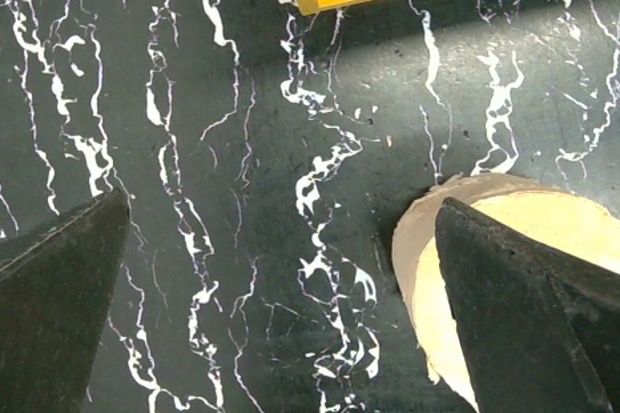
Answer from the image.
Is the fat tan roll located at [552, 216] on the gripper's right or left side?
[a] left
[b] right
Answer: b
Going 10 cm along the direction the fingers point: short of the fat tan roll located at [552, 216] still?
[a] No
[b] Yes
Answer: a
